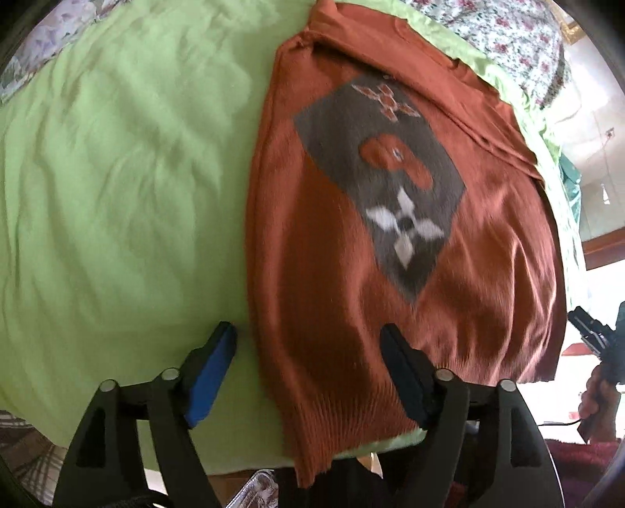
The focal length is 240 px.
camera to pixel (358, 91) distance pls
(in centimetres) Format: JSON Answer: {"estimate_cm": 16.1}
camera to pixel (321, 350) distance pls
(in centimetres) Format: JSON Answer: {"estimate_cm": 11.3}
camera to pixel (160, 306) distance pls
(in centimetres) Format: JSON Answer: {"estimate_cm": 10.6}
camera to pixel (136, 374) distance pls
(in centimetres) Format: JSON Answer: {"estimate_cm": 9.4}
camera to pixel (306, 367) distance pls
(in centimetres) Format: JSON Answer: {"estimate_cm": 11.1}
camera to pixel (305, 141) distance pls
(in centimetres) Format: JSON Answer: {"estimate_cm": 13.5}
